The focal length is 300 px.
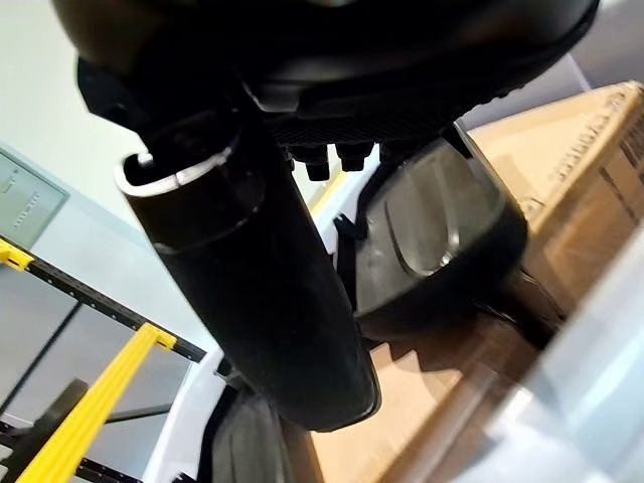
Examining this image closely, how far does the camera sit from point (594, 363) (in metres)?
0.155

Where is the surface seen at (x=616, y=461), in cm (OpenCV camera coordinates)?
(12.5, 8.7, 12.3)

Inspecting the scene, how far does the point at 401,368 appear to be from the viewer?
0.223 metres

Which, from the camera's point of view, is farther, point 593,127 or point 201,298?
point 593,127

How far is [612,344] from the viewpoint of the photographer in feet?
0.503

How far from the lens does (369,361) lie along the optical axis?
0.083 meters

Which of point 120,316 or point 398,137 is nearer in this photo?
point 398,137

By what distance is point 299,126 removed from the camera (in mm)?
67

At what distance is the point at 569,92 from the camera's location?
0.755 ft

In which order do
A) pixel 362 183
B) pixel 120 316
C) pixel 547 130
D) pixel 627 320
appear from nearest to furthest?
pixel 627 320 < pixel 547 130 < pixel 362 183 < pixel 120 316

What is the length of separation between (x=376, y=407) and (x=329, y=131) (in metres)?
0.075

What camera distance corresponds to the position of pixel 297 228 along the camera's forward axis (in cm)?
5.9

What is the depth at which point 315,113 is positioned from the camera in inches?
2.31

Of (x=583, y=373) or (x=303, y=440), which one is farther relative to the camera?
(x=303, y=440)

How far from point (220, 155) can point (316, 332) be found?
4.0cm

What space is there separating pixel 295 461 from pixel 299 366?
217 millimetres

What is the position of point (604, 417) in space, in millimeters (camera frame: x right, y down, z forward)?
(133, 76, 138)

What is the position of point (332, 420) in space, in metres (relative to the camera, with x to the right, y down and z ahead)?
(0.003, 0.044, 0.079)

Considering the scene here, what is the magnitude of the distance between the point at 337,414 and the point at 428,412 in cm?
13.8

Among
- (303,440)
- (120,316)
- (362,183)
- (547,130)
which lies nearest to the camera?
(547,130)

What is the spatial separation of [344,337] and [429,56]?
0.188 ft

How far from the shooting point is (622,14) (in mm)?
177

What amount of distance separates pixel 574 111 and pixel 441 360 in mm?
181
